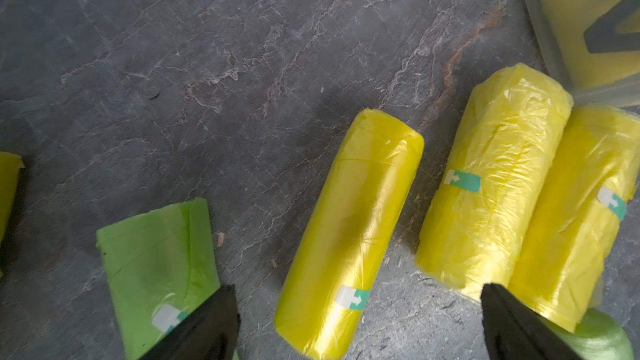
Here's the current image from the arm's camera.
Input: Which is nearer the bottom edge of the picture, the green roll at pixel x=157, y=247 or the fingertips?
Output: The fingertips are nearer the bottom of the picture than the green roll at pixel x=157, y=247.
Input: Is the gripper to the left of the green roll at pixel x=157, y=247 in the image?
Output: No.
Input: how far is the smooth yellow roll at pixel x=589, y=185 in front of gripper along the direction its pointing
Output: 3.1 in or so.
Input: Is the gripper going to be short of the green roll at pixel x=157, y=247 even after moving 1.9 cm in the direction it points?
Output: Yes.
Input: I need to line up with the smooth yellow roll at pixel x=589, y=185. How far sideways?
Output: Just about 5.9 in to the right.
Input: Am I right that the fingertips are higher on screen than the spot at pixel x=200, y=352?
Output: Yes.
